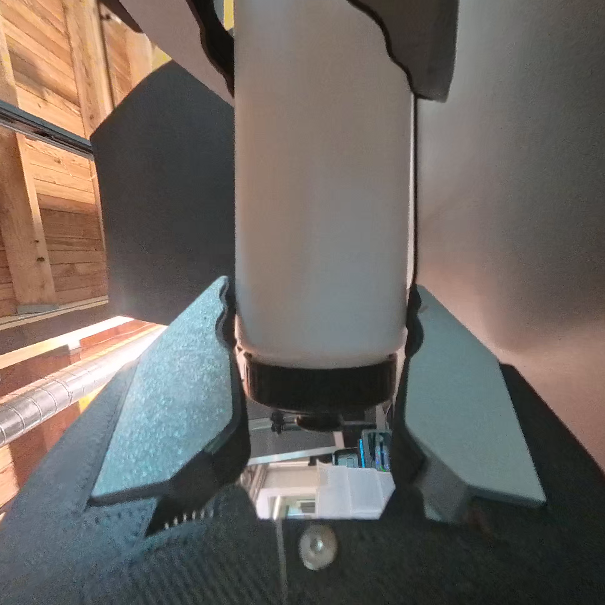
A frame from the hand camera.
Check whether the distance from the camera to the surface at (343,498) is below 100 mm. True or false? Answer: false
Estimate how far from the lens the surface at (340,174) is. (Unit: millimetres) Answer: 107 mm
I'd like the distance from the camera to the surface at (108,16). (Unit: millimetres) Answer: 4349 mm
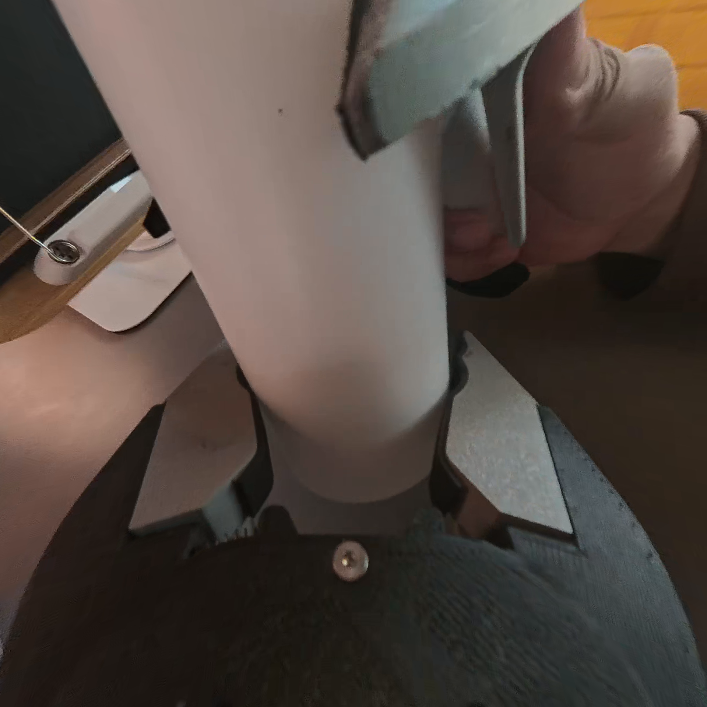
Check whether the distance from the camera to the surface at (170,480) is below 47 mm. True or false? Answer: false
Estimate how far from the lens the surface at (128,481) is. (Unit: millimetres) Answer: 66 mm
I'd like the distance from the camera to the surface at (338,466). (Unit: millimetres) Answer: 95 mm
